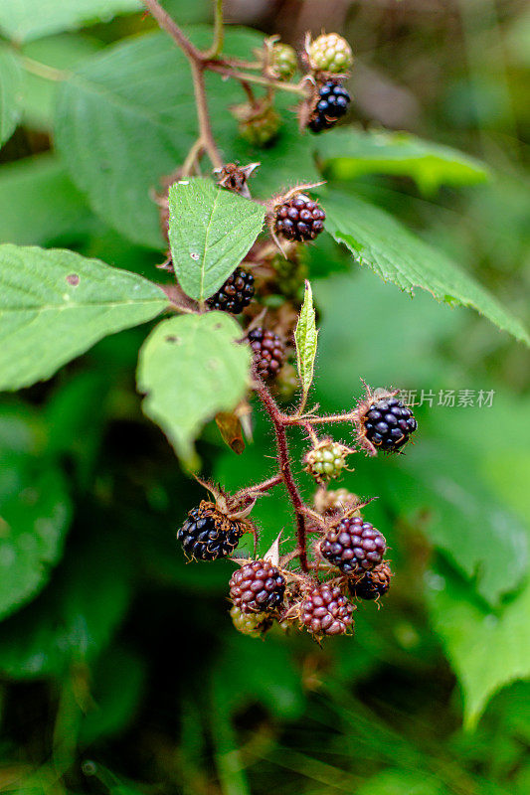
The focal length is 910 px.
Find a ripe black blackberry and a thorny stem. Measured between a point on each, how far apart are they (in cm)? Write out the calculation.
Ripe black blackberry: pixel (353, 546), depth: about 20.8 cm
Thorny stem: pixel (286, 469), depth: about 21.2 cm
Gap across the image: about 2.3 cm
Depth gap = 21.2 - 20.8 = 0.4 cm
Straight-line distance = sqrt(gap across the image^2 + depth gap^2) = sqrt(2.3^2 + 0.4^2) = 2.3 cm
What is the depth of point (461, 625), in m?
0.309
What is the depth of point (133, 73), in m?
0.317
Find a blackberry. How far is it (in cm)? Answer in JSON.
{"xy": [209, 533], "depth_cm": 21.2}
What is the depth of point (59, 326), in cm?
19.2
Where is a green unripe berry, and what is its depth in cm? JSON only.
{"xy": [326, 460], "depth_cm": 21.3}
